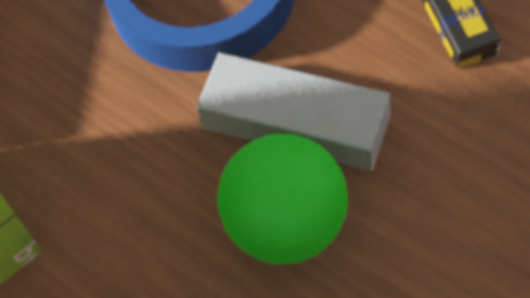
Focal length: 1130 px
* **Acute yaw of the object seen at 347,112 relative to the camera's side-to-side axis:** 19 deg
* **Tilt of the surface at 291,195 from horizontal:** 25 deg
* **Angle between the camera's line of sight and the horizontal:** 62 deg
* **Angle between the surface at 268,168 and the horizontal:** 8 deg
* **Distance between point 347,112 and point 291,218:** 7.3 centimeters
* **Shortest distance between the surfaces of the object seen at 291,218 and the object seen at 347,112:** 0.9 centimeters
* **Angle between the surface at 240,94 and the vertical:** 90 deg
